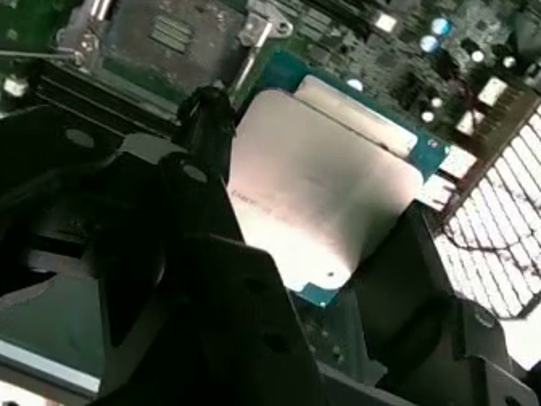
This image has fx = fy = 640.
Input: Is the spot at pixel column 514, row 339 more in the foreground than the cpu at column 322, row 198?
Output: no
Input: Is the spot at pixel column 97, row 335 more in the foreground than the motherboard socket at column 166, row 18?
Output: yes
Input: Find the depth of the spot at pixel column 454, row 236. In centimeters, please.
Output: about 31.2 centimeters
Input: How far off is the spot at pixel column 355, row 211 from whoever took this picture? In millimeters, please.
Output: about 149 millimeters
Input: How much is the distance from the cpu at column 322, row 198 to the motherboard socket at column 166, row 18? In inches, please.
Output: about 7.9 inches
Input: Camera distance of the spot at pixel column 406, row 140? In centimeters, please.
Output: about 14.7 centimeters
